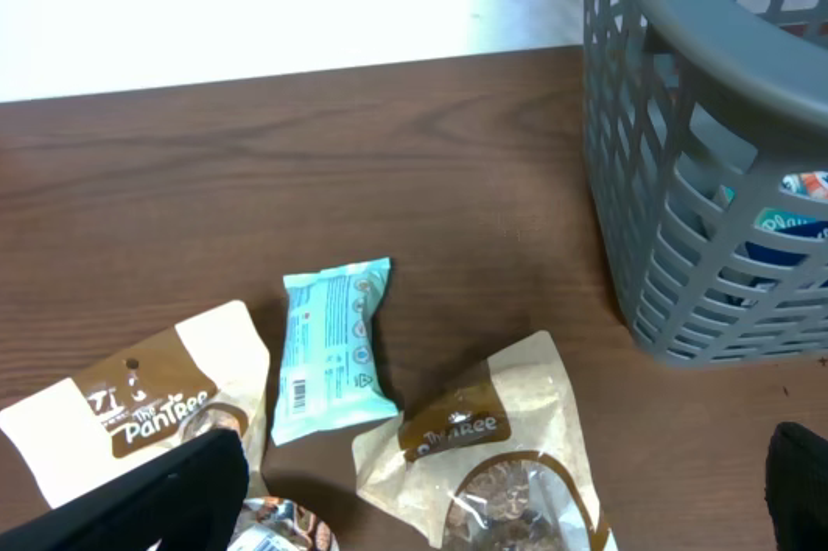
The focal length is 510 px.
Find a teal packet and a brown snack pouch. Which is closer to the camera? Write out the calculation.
Teal packet: pixel (332, 397), depth ~ 33.5 cm
Brown snack pouch: pixel (473, 466), depth ~ 29.4 cm
Compare the depths: 29.4 < 33.5
Answer: brown snack pouch
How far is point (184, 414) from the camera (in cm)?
33.4
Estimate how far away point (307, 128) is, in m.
0.51
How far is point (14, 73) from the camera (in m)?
0.53
